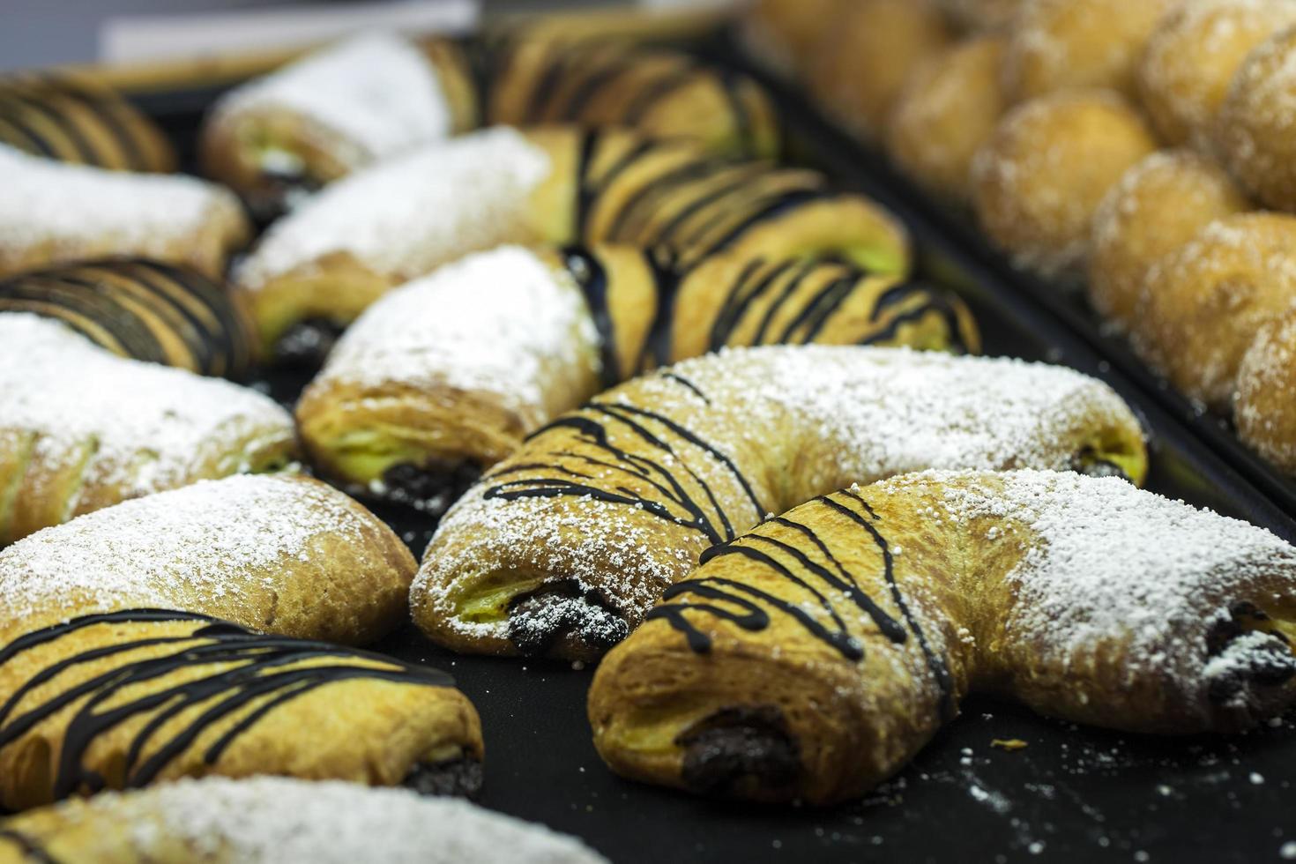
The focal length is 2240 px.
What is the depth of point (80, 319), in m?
0.69
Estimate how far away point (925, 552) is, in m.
0.53
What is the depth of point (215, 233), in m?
0.79
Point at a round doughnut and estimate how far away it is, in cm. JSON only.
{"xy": [1053, 174], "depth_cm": 70.2}
